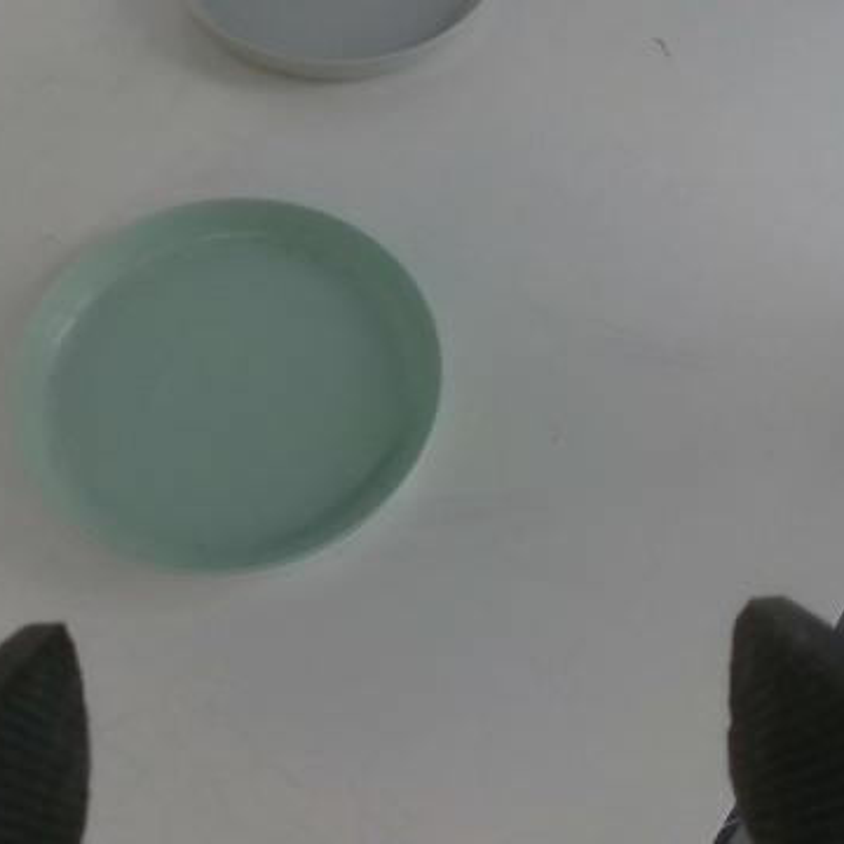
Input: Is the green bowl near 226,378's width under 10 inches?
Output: yes
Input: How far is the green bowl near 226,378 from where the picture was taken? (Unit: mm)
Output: 495 millimeters
